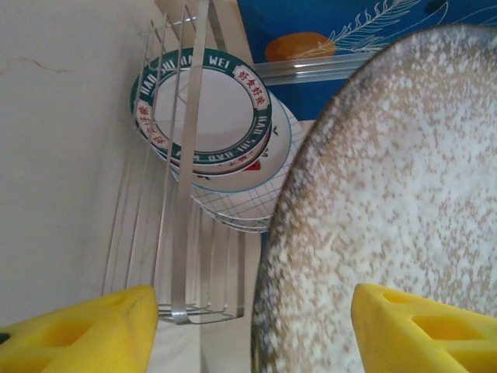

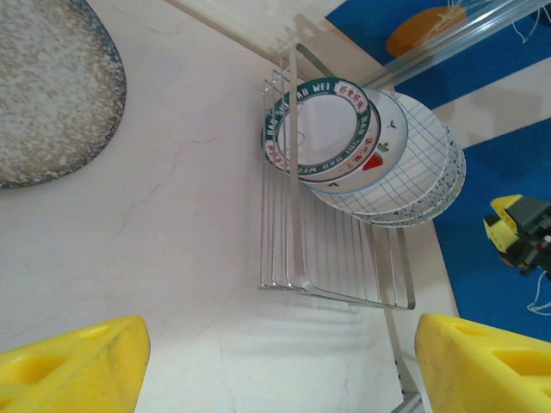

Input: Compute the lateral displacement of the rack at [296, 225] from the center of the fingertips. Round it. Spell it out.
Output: Two centimetres to the right
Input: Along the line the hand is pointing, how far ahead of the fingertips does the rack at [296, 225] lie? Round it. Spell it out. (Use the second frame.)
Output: Thirty-one centimetres
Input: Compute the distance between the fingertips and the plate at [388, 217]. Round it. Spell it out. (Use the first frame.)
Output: Seven centimetres
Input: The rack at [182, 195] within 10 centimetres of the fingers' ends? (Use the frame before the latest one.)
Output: No
